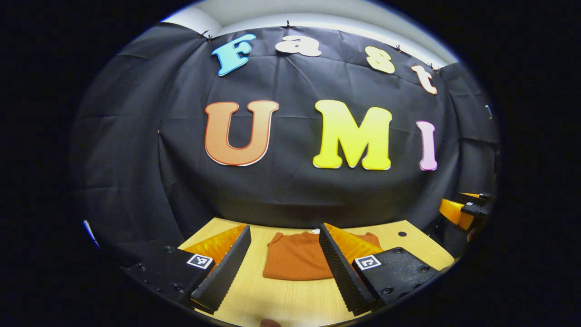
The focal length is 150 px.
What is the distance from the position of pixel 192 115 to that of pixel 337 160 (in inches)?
26.23

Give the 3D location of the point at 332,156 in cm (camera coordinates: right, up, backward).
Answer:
(15.7, 4.2, -51.9)

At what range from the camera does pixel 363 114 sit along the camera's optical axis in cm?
50.4

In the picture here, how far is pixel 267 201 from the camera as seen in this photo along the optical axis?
21.58 inches

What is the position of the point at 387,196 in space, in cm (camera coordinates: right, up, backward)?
(45.1, -16.2, -55.0)

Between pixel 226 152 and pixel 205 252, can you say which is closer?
pixel 205 252

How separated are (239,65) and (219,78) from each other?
119 millimetres

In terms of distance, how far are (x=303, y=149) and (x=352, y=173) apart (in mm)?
220

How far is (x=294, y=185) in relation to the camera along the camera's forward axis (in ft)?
1.77

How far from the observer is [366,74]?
492mm

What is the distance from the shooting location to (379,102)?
0.50 m

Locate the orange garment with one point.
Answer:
(297, 261)

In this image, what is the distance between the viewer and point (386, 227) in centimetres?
56.5

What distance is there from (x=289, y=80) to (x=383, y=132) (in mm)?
464

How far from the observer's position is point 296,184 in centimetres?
53.7

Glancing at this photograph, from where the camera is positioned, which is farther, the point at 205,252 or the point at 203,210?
the point at 203,210

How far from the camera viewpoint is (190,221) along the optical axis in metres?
0.58

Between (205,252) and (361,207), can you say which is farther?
(361,207)
